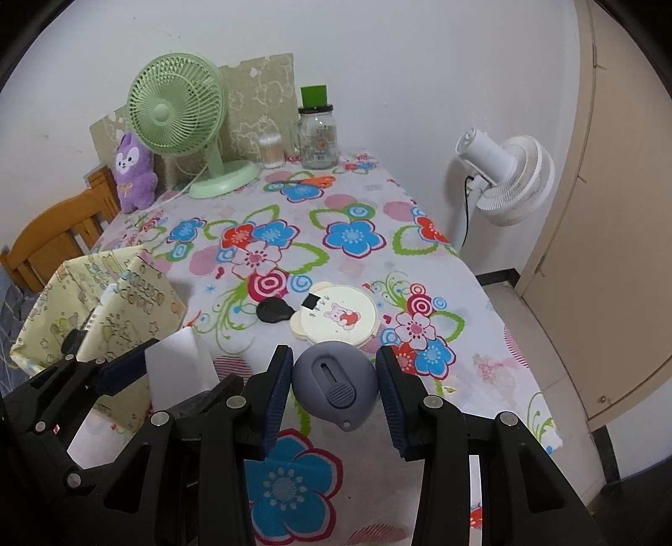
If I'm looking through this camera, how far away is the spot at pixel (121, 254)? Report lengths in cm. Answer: 19.8 cm
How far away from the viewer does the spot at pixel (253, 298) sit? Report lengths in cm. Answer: 27.3 cm
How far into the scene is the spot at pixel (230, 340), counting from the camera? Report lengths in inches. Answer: 9.3 in
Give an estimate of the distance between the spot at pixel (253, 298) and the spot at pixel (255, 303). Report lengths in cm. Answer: 0.8 cm
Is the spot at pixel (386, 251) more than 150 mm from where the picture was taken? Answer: Yes
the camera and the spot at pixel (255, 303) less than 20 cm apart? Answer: No
